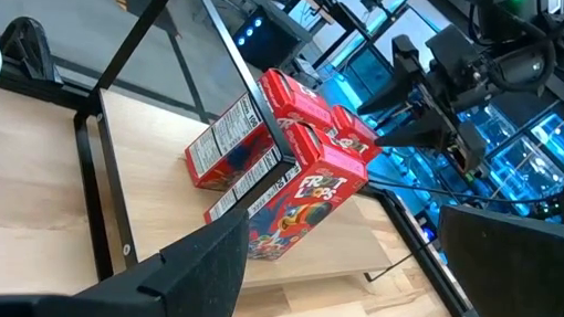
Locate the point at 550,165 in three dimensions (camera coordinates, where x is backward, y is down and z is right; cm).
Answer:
(-202.8, 4.0, 161.9)

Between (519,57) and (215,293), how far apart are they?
0.407 metres

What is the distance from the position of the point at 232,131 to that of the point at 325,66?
180.8 centimetres

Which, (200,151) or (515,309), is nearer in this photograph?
(515,309)

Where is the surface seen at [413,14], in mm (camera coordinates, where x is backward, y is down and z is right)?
(-2026, -836, 764)

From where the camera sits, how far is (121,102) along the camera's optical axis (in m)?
0.320

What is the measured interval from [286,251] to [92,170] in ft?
0.581

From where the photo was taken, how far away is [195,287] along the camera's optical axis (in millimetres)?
72

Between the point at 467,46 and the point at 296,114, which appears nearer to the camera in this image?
the point at 296,114

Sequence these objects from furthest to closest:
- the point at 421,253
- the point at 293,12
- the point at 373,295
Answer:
the point at 293,12 > the point at 421,253 > the point at 373,295

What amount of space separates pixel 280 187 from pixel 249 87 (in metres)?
0.084

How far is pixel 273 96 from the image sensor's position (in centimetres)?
27.9

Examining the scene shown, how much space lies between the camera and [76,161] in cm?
30.5

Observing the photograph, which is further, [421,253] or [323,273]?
[421,253]

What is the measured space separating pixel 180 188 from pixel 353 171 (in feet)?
0.467

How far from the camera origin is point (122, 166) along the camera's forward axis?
276 mm

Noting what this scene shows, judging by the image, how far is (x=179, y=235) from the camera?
0.270 meters

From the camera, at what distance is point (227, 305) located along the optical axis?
0.288 ft

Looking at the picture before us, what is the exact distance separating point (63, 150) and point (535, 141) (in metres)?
2.445

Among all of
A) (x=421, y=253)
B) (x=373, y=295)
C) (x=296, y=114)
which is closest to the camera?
(x=296, y=114)

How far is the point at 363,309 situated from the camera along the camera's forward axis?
18.05 inches

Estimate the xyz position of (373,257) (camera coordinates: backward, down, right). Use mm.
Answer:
(-471, 133, 123)

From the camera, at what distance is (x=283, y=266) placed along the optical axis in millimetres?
329
